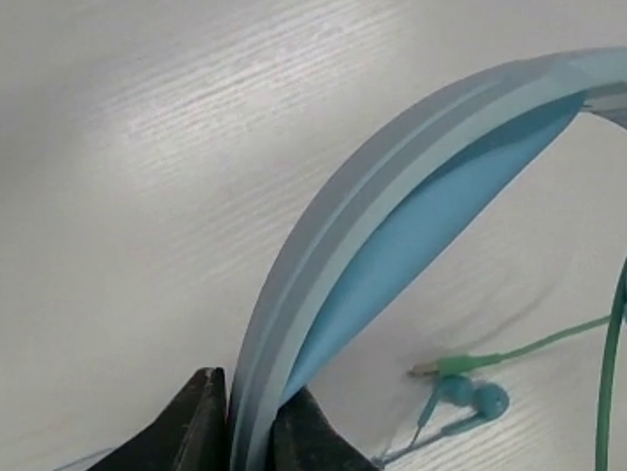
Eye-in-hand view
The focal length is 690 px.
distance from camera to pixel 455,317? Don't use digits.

Thirty-five centimetres

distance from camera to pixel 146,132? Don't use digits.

Thirty-two centimetres

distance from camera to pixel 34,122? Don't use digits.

Thirty-one centimetres

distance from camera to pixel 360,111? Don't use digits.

Thirty-five centimetres

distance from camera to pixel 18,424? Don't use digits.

Twenty-nine centimetres

